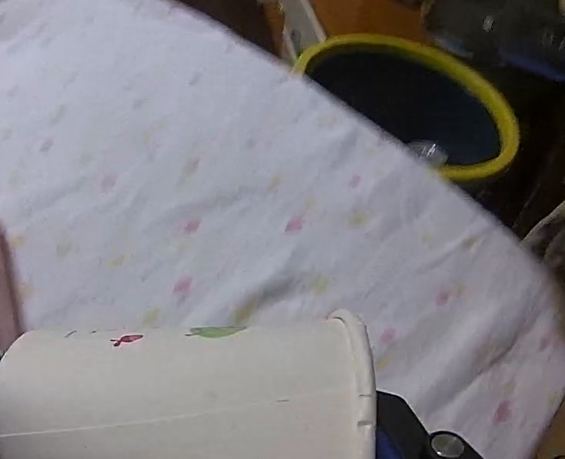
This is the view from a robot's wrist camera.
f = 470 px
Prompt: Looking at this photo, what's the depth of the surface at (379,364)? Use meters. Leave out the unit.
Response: 0.212

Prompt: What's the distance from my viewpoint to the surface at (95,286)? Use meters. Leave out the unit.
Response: 0.221

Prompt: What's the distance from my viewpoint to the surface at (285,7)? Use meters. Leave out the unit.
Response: 1.158

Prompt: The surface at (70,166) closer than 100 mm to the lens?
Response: No

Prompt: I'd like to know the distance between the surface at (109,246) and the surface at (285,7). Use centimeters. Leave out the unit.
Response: 110.0

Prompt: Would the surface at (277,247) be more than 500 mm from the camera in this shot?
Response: No

